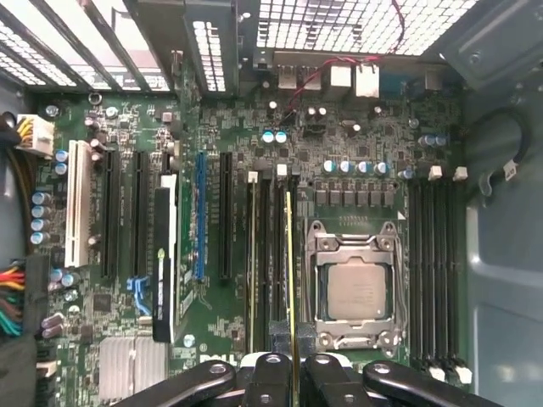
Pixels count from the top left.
(1) How far is pixel <131, 205> away from pixel <480, 135> in inches? Round it. Reply in plain English.
Solution: The segment joining pixel <131, 205> and pixel <480, 135> has a length of 10 inches.
(2) Quick one: depth of the CPU socket in inches? Round it. Reply in plain English.
Solution: The estimated depth of the CPU socket from the camera is 10 inches.
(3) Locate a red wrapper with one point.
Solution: I don't see a red wrapper.
(4) Can you tell how far pixel <70, 381> is from the camera in inches? Round it. Reply in plain English.
Solution: From the viewpoint of this photo, pixel <70, 381> is 9 inches away.
